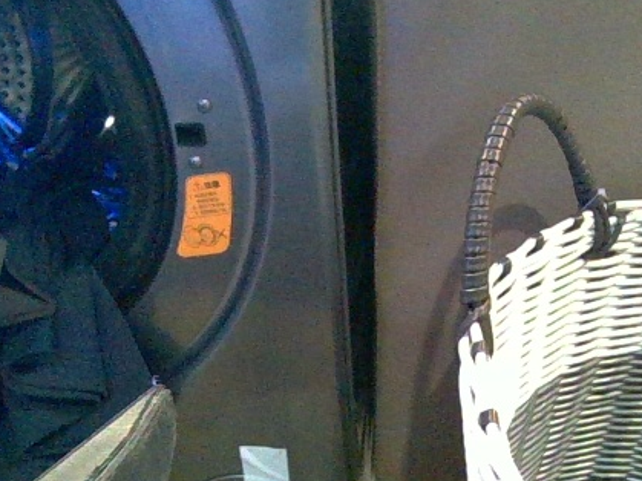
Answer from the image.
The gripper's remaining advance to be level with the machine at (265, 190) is 29.3 cm.
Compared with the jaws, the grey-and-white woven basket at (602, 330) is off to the right.
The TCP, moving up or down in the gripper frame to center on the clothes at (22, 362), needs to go 21.3 cm down.
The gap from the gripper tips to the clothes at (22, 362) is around 42.2 cm.
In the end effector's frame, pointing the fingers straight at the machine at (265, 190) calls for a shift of 7.0 cm to the left and 9.1 cm down.
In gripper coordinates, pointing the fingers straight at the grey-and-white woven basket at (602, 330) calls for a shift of 15.6 cm to the right and 17.8 cm down.
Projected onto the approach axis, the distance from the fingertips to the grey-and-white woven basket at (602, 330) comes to 25.8 cm.
